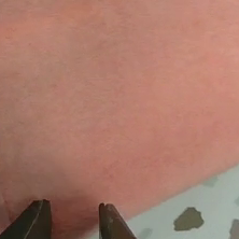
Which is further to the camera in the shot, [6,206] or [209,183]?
[209,183]

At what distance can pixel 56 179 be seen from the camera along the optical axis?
0.163 m

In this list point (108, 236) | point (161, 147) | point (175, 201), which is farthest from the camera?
point (175, 201)

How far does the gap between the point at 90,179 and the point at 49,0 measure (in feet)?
0.234

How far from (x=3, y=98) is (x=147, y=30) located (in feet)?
0.197

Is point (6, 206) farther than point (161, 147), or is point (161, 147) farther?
point (161, 147)

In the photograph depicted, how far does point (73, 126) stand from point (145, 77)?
0.115 feet

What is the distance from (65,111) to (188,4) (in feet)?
0.212

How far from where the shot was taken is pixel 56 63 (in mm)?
151

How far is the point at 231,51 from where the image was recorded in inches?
7.28

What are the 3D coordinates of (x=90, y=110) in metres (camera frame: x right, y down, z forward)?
(-0.011, -0.003, 0.162)

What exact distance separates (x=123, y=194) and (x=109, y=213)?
0.052 m

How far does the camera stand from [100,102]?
0.163 m

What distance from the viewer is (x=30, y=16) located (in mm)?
142

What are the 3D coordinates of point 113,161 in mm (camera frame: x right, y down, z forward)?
(-3, 18, 174)

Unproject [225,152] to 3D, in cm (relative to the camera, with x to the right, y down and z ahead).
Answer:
(5.0, 1.6, 20.3)

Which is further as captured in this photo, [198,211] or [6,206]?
[198,211]

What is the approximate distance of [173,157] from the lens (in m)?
0.188

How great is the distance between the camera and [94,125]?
16.5cm

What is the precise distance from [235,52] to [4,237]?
0.421 ft

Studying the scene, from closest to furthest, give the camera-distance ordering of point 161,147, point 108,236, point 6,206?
1. point 108,236
2. point 6,206
3. point 161,147

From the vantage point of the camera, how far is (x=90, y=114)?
0.163 m

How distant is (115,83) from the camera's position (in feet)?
0.538
